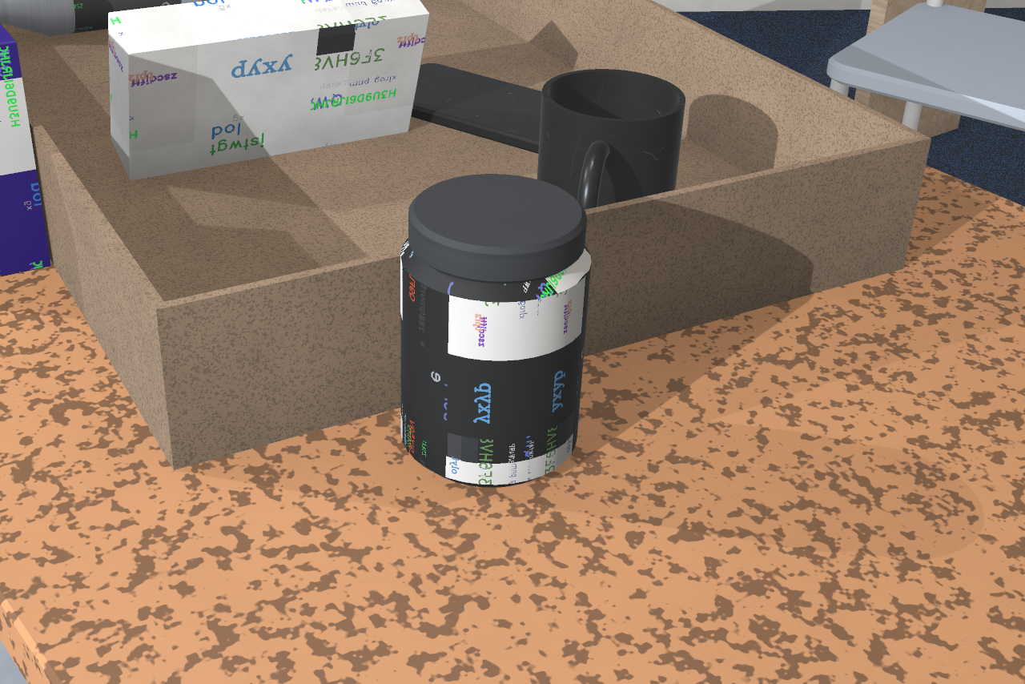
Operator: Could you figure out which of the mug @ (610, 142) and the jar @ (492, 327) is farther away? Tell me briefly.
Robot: Probably the mug.
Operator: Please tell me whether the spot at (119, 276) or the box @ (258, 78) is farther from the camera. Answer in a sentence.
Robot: The farther one is the box @ (258, 78).
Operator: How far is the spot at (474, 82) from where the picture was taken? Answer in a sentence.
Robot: That's 90.7 cm.
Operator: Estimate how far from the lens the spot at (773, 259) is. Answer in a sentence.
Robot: It's about 66.9 cm away.
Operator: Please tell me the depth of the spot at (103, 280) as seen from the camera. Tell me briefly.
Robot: About 58.4 cm.
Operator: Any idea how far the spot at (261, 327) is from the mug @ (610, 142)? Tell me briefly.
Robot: 21.8 cm
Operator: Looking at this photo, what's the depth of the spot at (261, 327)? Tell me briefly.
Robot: About 53.6 cm.
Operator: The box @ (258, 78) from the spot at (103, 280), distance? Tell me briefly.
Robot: approx 21.8 cm
